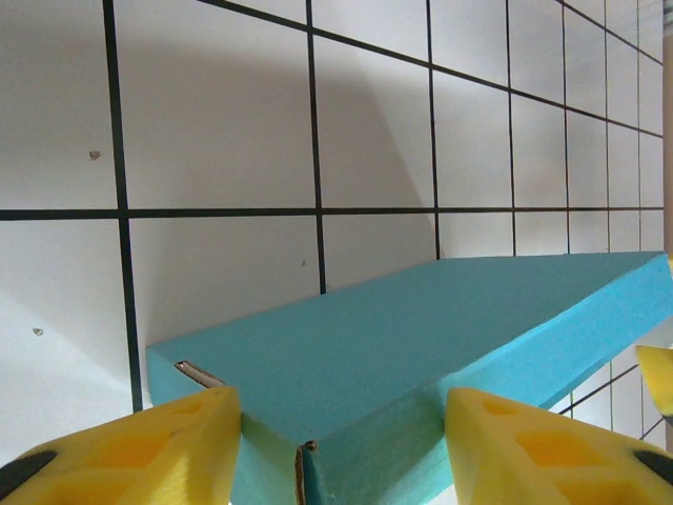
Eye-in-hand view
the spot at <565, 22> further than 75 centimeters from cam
No
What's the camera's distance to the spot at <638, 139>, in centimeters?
52.7
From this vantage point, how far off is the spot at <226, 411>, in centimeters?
8.4
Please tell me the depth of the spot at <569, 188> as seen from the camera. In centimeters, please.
41.2
